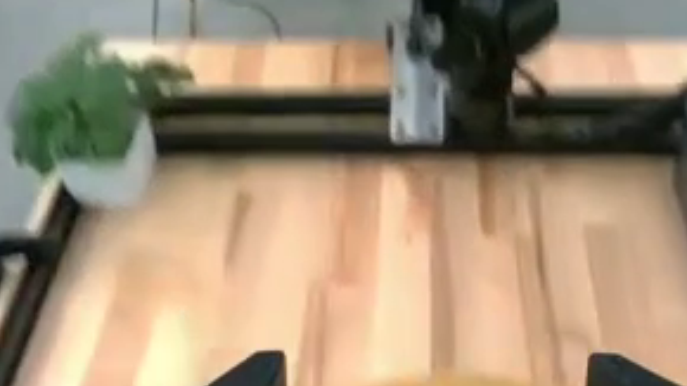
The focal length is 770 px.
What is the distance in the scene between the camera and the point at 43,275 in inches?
25.22

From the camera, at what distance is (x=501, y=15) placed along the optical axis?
2.037ft

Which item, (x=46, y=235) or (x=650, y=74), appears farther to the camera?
(x=650, y=74)

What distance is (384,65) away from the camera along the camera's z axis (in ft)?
2.67

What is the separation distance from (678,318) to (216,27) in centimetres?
195.9

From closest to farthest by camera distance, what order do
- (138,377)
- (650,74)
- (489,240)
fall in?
(138,377), (489,240), (650,74)

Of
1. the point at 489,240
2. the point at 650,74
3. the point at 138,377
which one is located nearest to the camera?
the point at 138,377

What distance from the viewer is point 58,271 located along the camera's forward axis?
0.65m

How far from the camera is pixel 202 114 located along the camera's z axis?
770 millimetres

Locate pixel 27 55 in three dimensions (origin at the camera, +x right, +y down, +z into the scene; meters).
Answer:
(-0.928, -0.399, 2.311)

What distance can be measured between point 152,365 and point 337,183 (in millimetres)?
234

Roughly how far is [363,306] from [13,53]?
80.51 inches

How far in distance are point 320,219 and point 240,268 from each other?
0.09 meters

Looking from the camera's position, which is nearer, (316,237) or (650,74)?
(316,237)

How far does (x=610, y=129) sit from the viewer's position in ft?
2.30

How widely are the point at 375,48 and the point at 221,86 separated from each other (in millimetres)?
169

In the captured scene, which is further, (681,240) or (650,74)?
(650,74)

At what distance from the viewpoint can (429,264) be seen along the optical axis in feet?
2.09

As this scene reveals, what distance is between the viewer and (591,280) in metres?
0.61

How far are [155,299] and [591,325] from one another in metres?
0.35

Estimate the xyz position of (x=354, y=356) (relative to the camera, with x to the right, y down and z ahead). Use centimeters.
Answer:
(0.8, 12.5, 57.7)

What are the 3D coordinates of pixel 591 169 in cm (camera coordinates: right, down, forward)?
(22.7, -2.1, 70.0)

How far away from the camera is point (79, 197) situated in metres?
0.68
